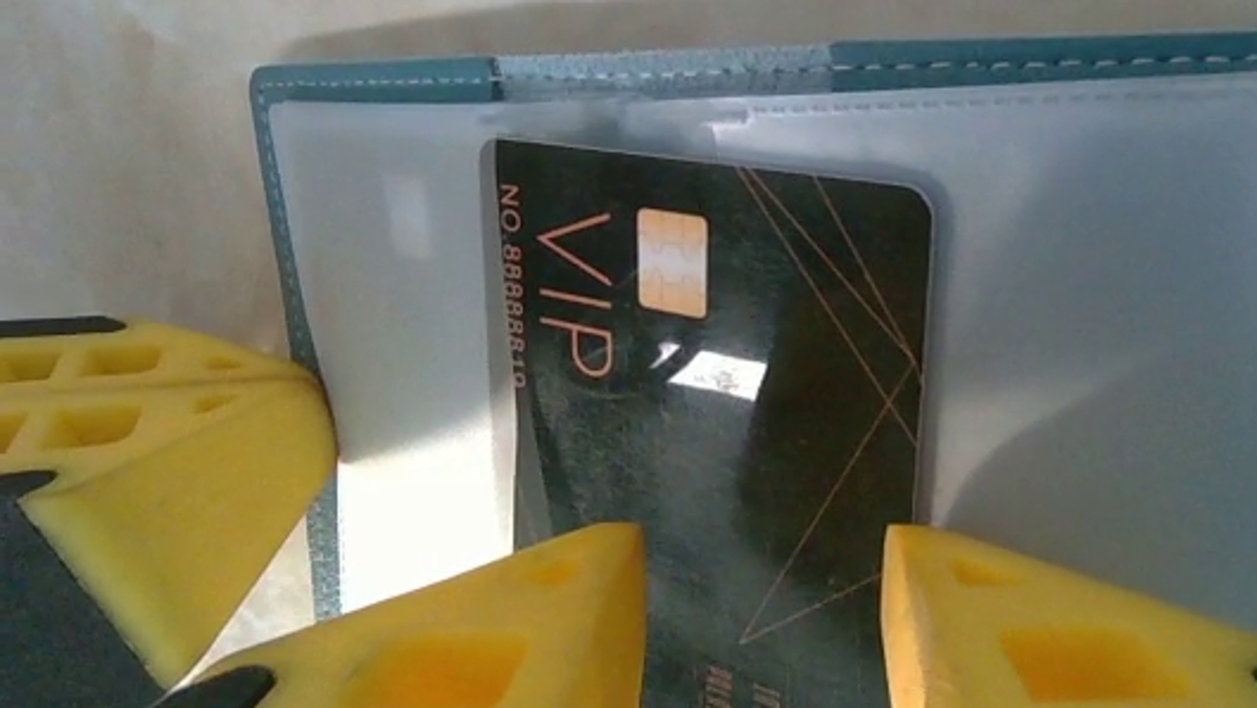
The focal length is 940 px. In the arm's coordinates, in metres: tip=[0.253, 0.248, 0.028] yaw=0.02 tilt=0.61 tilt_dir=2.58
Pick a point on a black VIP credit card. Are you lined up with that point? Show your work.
Black VIP credit card: pixel (714, 352)
Spot straight below the gripper: (805, 538)
Gap right in the image ≈ -0.011 m
Gap up in the image ≈ 0.020 m
Image right, in the arm's axes = (cos(yaw), sin(yaw)) = (cos(0.02), sin(0.02)) = (1.000, 0.020)
Image up, in the arm's axes = (-sin(yaw), cos(yaw)) = (-0.020, 1.000)
Move = gap right · image right + gap up · image up = -0.011 · (1.000, 0.020) + 0.020 · (-0.020, 1.000) = (-0.011, 0.020) m
Target = tip + move = (0.253, 0.248) + (-0.011, 0.020) = (0.242, 0.268) m
Distance to move = √((-0.011)² + 0.020²) = 0.023 m
Lined up (within 0.02 m)? 0.023 ≥ 0.02, so no
